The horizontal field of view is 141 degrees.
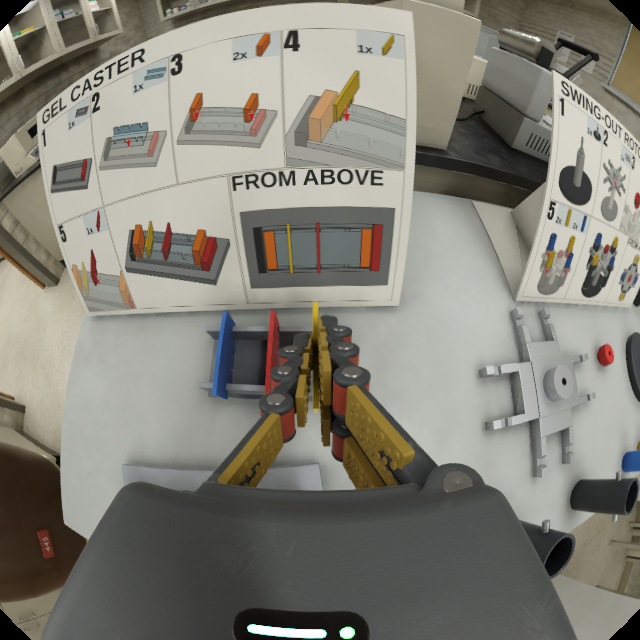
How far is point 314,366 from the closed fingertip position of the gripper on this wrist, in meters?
0.007

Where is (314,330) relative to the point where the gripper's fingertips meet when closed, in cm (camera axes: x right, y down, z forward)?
(-0.1, -1.6, 1.1)

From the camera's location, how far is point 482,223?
332 mm

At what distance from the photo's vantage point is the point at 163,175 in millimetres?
182

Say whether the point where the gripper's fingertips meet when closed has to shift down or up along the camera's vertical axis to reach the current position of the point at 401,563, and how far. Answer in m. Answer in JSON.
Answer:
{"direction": "down", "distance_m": 0.016}

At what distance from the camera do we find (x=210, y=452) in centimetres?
21.2

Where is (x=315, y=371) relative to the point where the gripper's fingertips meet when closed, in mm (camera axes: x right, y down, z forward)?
(0, 10, 0)

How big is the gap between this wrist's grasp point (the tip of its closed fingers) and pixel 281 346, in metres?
0.092

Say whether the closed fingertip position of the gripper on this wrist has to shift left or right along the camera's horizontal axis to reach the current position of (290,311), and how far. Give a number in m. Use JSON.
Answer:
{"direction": "left", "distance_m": 0.028}

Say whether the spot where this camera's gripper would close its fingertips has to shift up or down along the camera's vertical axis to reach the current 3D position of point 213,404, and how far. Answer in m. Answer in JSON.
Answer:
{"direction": "down", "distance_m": 0.060}

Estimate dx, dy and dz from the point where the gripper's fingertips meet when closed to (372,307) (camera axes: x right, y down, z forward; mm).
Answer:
(59, -37, 106)

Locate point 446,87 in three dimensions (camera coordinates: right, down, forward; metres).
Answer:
(0.164, -0.302, 0.212)

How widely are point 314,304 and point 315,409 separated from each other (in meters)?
0.074

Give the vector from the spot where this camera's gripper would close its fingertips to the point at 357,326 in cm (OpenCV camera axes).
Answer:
(4.1, -1.7, 9.8)

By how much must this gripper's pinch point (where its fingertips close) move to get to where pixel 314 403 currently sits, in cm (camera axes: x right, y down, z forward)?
(-0.1, 2.9, -0.9)

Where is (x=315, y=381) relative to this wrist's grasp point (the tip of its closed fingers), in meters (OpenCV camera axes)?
(0.000, 0.016, -0.003)

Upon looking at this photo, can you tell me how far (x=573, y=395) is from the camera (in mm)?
203

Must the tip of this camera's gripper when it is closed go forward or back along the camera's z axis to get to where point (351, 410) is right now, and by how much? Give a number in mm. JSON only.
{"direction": "back", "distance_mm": 78}
